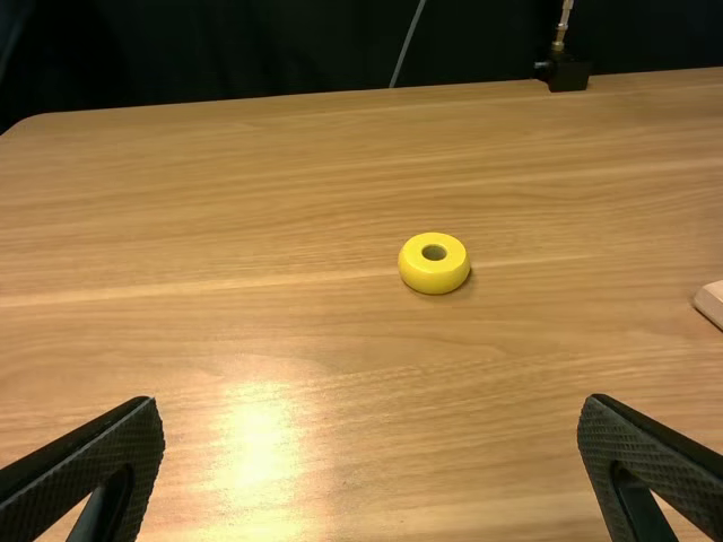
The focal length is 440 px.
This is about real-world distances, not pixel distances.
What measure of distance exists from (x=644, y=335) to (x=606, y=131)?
0.936 ft

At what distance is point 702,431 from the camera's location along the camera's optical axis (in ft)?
0.709

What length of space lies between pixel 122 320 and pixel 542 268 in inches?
11.32

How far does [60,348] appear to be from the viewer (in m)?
0.274

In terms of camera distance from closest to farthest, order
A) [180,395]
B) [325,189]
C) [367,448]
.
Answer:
[367,448] → [180,395] → [325,189]

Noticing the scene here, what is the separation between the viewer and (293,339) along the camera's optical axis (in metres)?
0.272

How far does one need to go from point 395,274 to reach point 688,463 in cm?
25.2

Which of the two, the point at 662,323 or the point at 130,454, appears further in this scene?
the point at 662,323

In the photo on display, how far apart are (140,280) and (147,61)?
1.653 feet

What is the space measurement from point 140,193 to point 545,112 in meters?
0.438

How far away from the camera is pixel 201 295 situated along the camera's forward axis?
0.304 metres

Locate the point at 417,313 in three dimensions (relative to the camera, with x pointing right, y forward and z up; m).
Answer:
(0.033, 0.284, -0.029)

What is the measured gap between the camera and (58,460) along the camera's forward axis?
6.3cm

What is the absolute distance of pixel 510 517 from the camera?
7.53 inches

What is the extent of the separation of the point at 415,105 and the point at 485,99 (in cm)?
8.6

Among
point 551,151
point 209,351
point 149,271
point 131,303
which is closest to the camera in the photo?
point 209,351

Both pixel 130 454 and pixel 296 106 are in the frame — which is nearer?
pixel 130 454

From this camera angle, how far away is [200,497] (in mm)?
203

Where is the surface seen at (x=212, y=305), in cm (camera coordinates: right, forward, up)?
(-10.2, 29.7, -2.5)

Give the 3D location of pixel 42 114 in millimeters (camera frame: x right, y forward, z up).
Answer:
(-417, 564, 199)

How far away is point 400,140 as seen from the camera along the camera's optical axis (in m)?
0.463

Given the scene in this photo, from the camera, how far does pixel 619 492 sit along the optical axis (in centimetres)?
6.9

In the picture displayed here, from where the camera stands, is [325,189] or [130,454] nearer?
[130,454]
